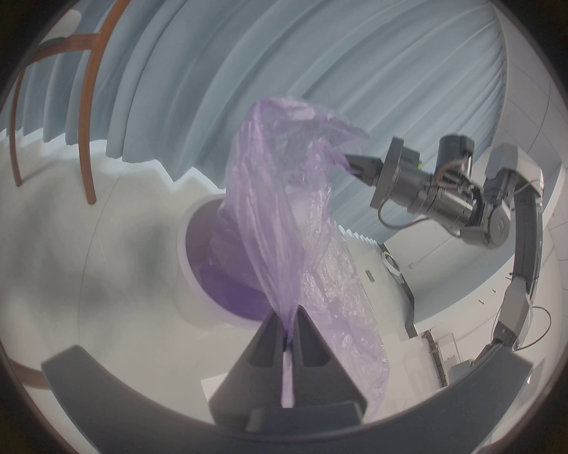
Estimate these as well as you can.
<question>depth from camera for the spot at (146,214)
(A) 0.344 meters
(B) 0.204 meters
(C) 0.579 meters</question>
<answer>A</answer>
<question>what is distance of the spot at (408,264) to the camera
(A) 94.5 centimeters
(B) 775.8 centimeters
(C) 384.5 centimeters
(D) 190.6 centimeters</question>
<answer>D</answer>
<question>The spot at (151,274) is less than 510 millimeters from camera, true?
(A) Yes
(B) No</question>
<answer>A</answer>
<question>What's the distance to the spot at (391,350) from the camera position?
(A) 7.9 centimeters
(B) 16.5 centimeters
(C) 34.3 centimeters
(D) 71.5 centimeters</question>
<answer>D</answer>
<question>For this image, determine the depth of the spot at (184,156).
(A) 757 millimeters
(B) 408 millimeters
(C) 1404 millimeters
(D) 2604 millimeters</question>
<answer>B</answer>
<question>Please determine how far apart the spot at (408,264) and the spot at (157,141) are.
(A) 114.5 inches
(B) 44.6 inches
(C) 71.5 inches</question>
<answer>A</answer>
